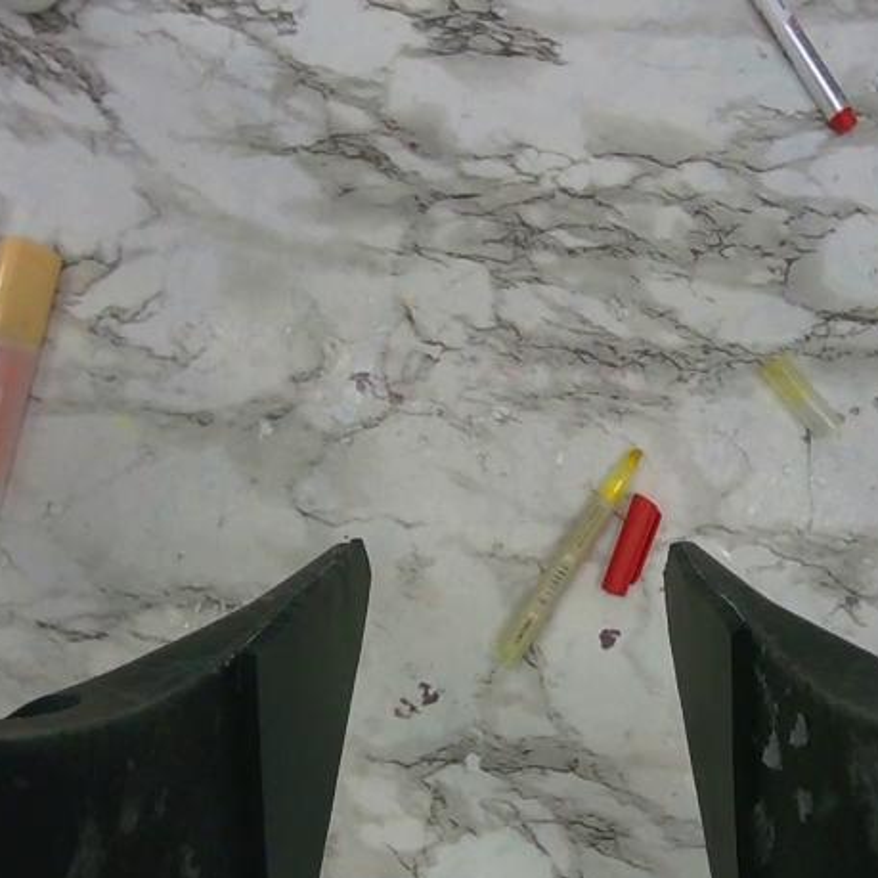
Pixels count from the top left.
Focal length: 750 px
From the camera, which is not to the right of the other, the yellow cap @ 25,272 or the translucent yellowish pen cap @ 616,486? the yellow cap
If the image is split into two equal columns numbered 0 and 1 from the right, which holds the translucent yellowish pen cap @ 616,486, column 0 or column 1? column 0
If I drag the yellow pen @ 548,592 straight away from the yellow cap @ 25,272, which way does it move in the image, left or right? right
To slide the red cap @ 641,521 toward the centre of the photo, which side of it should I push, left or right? right
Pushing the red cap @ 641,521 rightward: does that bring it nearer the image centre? no
